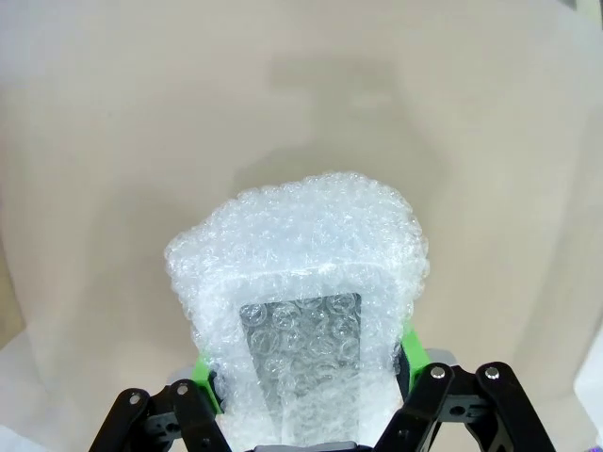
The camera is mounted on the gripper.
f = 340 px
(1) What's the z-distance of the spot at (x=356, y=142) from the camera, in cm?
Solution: Around 21.7 cm.
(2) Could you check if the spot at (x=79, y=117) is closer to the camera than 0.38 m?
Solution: Yep.
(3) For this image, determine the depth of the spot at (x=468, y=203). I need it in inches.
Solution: Around 9.1 in.
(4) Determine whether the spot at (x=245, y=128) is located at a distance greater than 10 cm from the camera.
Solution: Yep.
